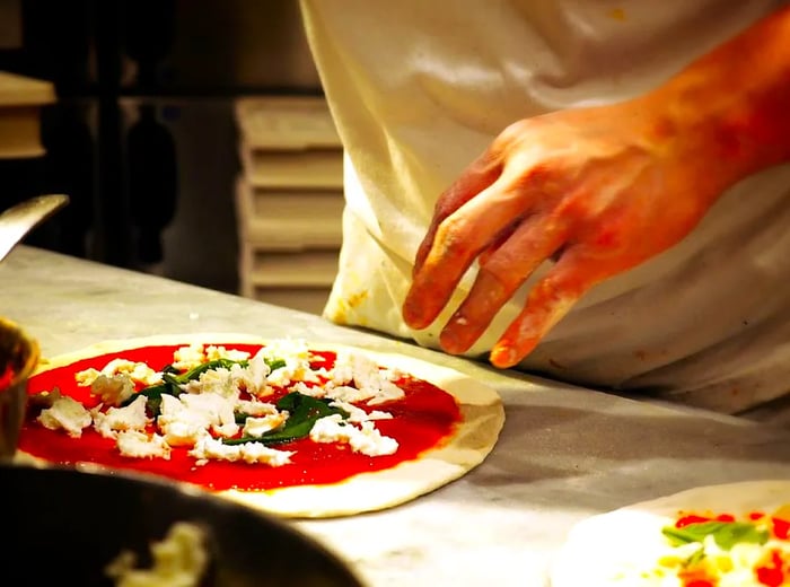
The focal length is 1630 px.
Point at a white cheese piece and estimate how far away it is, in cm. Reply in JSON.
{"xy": [353, 436], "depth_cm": 100.4}
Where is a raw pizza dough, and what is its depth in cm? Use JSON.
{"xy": [372, 482], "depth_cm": 94.8}
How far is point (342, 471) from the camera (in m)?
0.965
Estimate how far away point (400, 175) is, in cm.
122.1
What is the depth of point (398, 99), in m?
1.191
